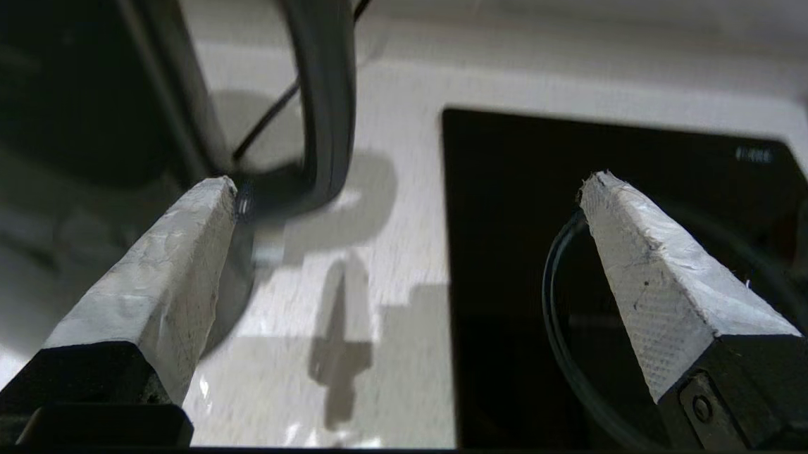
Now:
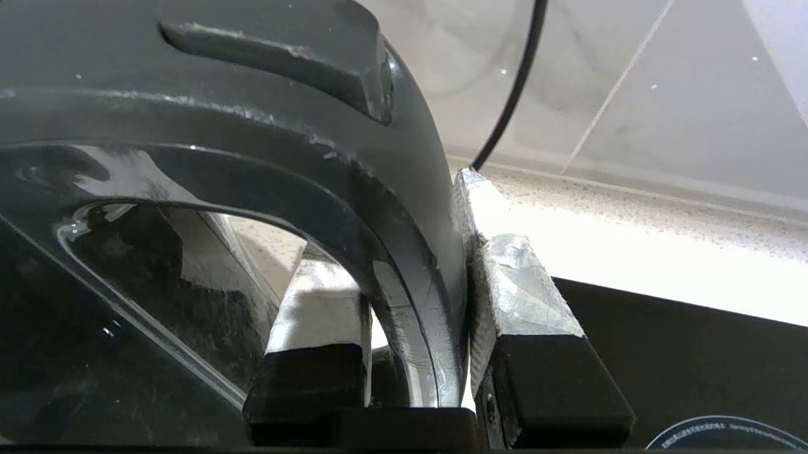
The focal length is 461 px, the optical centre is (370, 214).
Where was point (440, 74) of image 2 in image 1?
out of view
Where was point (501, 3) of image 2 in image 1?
out of view
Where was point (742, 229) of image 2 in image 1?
[639, 53]
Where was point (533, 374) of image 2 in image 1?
on the gripper
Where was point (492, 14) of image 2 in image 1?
out of view
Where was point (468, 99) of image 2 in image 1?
out of view
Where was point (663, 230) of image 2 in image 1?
[571, 61]
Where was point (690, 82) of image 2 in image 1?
out of view
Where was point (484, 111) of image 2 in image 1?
out of view
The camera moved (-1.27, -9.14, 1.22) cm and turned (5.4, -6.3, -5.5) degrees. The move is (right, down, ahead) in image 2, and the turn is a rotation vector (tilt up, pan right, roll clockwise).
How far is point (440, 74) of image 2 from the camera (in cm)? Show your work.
Same point in image 1: out of view, so can't triangulate
Depth ≈ 30.8 cm
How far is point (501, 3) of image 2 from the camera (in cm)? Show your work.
Same point in image 1: out of view, so can't triangulate
Depth ≈ 26.1 cm
